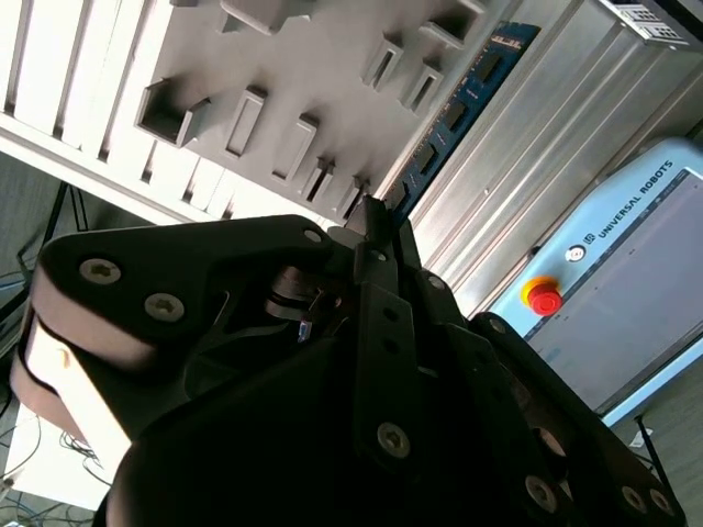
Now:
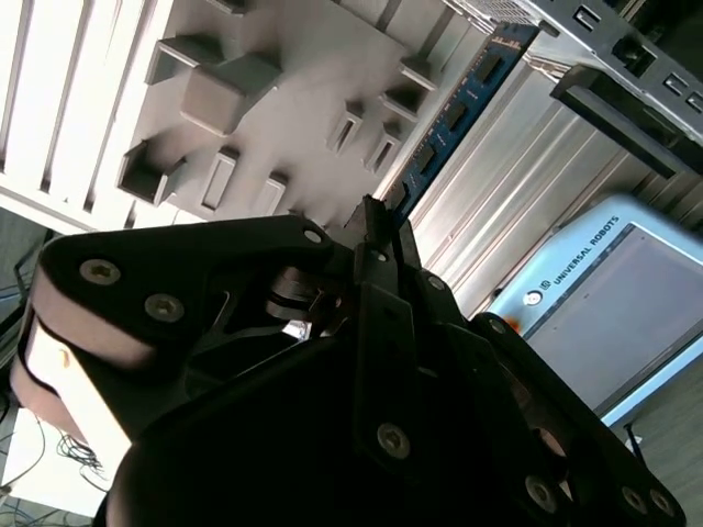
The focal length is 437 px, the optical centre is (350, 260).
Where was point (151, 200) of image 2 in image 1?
[173, 140]
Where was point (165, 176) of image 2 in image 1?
[189, 113]
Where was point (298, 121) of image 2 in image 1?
[331, 56]
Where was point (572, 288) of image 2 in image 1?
[617, 243]
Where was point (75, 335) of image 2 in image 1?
on the gripper
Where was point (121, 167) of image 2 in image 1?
[142, 103]
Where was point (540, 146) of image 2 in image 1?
[588, 87]
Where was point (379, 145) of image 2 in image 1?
[419, 81]
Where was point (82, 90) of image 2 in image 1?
[100, 22]
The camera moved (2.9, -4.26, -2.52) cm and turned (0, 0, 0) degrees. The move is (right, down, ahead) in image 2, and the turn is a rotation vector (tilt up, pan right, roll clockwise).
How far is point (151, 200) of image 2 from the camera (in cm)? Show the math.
In image 1: (173, 140)
Lens distortion: small
With the camera's turn undone = (173, 140) rotated by (0, 0, 0) degrees = (173, 140)
Shift in y = 140 - 200 = -60 px
Pixels from centre = 140 - 260 = -120 px
Depth = (focal length * move down - pixels from centre * move ahead) / shift = (437 * (-4.26) - (-120) * (-2.52)) / (-60) = (-1861.62 - 302.4) / (-60) = -2164.02 / (-60) = 36.1 cm
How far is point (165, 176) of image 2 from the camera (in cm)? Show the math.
In image 1: (189, 113)
Lens distortion: small
With the camera's turn undone = (189, 113) rotated by (0, 0, 0) degrees = (189, 113)
Shift in y = 113 - 176 = -63 px
Pixels from centre = 113 - 260 = -147 px
Depth = (focal length * move down - pixels from centre * move ahead) / shift = (437 * (-4.26) - (-147) * (-2.52)) / (-63) = (-1861.62 - 370.44) / (-63) = -2232.06 / (-63) = 35.4 cm
